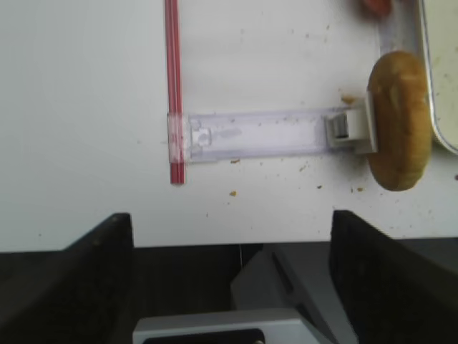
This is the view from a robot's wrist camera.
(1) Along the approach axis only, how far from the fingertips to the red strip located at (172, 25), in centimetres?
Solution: 19.4 centimetres
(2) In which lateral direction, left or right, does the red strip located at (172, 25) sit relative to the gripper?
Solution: left
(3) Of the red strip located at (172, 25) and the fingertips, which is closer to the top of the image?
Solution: the red strip located at (172, 25)
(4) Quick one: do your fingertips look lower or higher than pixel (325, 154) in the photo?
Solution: lower
